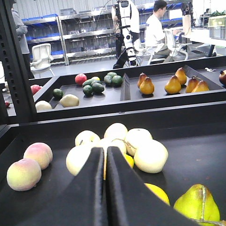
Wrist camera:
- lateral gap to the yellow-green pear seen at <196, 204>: right: 15 cm
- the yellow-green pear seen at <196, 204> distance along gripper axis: 20 cm
